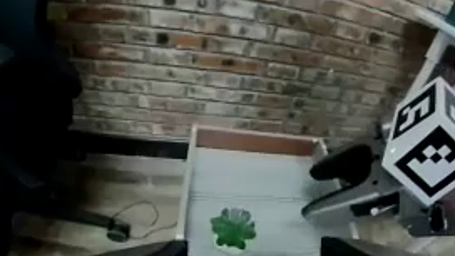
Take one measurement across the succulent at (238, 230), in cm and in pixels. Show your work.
Actual size ≈ 7.1 cm
Endpoints: (211, 230), (255, 230)
Size in the image = 255 − 211 = 44 px
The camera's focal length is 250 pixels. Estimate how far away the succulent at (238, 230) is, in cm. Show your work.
Distance from the camera = focal length × actual size / size in the image = 250 × 7.1 / 44 = 40.3 cm
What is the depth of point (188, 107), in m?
0.861
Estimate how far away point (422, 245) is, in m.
0.639
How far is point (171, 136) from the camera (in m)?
0.931
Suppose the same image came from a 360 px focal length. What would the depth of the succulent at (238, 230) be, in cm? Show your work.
Distance from the camera = focal length × actual size / size in the image = 360 × 7.1 / 44 = 58.1 cm
